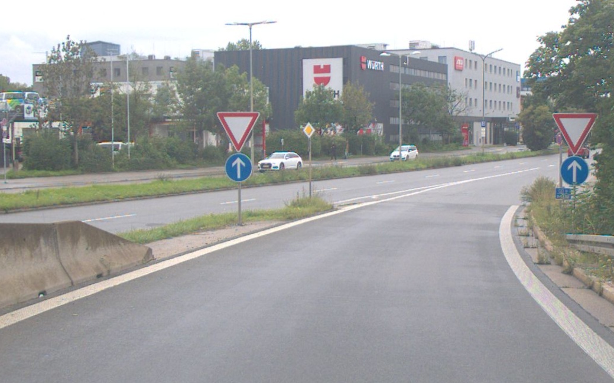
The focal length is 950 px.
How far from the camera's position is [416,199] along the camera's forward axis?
40.4 m

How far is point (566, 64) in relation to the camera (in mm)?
25029

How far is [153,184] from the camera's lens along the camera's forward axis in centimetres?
4606

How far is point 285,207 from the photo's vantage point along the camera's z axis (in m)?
29.4

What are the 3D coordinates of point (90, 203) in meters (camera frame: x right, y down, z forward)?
(-8.25, 0.43, 36.98)

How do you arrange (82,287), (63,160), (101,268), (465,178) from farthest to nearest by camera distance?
1. (63,160)
2. (465,178)
3. (101,268)
4. (82,287)

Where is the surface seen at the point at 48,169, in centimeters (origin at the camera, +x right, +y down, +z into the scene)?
(-1685, -138, 6343)

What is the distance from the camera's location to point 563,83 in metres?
24.9

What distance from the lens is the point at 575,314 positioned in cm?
1082

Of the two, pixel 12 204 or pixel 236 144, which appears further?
pixel 12 204

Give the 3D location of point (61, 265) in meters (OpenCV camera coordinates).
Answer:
(-3.13, 0.91, 12.42)

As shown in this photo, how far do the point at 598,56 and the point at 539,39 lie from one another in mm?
2163

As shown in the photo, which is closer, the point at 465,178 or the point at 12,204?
the point at 12,204

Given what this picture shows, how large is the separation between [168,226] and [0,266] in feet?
49.2

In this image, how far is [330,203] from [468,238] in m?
12.2

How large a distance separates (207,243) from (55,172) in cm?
4470

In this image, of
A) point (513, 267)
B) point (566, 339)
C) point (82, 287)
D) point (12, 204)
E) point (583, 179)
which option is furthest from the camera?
point (12, 204)

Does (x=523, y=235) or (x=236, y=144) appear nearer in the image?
(x=523, y=235)

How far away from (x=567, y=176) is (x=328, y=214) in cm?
861

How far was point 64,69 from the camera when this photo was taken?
67.6 metres

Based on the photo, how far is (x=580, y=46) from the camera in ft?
79.0

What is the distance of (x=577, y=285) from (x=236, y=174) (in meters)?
13.9

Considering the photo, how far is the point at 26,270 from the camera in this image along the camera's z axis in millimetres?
11487
